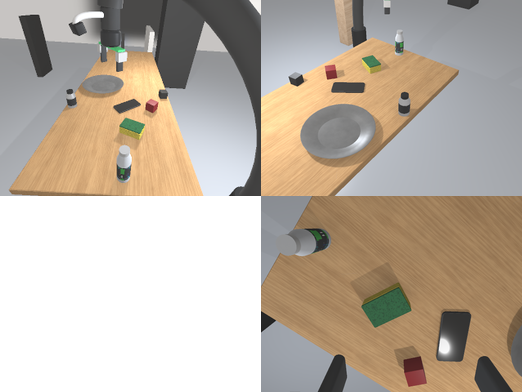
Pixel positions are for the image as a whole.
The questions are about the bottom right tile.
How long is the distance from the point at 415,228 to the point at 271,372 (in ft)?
5.39

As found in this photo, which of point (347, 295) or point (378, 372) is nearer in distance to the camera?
point (347, 295)

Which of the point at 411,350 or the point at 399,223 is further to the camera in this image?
the point at 411,350

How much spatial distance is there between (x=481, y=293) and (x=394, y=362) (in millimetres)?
281

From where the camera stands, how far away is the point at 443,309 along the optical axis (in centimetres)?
43.6

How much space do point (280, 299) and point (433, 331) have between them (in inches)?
14.91

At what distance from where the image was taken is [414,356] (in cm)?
48.5

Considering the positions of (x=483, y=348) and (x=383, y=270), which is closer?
(x=383, y=270)

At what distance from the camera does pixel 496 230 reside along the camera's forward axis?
0.37 meters

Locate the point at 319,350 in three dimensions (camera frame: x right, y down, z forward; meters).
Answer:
(-0.538, 0.417, 1.358)

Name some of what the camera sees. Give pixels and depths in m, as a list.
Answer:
- phone (453, 336): 0.451 m
- cube (414, 371): 0.443 m
- bottle (303, 242): 0.283 m
- sponge (386, 305): 0.391 m

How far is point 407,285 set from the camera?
16.41 inches

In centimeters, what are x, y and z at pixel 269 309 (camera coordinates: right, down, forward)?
(-29.9, 3.8, 44.7)

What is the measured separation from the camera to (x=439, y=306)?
17.07 inches

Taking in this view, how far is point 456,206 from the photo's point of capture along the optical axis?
0.36m

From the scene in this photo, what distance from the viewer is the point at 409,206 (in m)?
0.36

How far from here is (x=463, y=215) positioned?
0.36m

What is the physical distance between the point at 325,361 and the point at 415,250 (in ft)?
4.25
